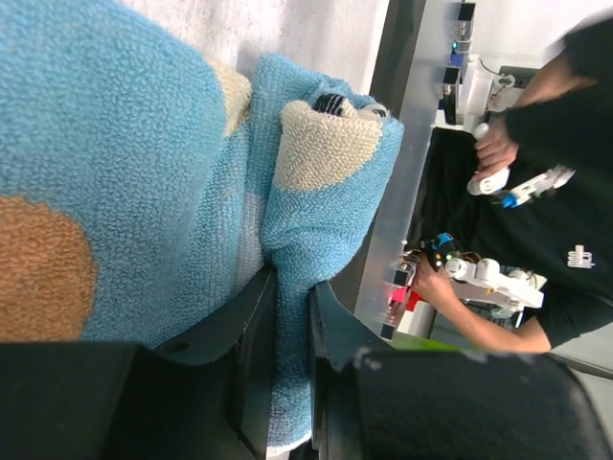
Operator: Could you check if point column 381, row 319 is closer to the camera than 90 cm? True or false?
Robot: True
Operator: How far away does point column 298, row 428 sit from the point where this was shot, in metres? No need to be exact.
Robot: 0.14
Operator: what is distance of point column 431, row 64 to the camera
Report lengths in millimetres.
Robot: 532
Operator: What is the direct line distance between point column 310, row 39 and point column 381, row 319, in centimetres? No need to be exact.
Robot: 65
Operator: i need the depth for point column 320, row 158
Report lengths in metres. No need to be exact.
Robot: 0.12
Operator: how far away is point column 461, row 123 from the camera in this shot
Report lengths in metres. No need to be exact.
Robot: 1.05
